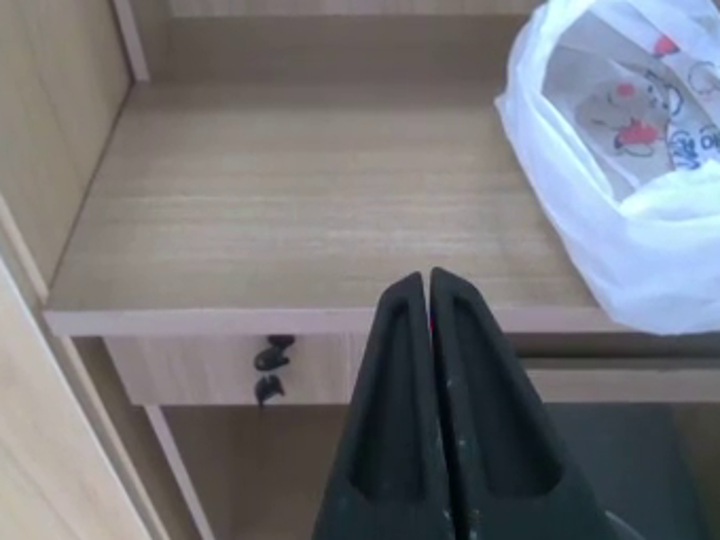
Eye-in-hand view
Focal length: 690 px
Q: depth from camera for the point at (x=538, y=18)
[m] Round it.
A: 0.58 m
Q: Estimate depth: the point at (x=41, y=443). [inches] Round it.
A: 23 in
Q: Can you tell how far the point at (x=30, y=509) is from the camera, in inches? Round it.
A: 26 in
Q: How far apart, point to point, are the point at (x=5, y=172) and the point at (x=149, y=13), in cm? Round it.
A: 31 cm
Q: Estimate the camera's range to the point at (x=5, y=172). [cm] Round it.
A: 42 cm
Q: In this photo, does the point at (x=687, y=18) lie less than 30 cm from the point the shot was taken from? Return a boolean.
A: False
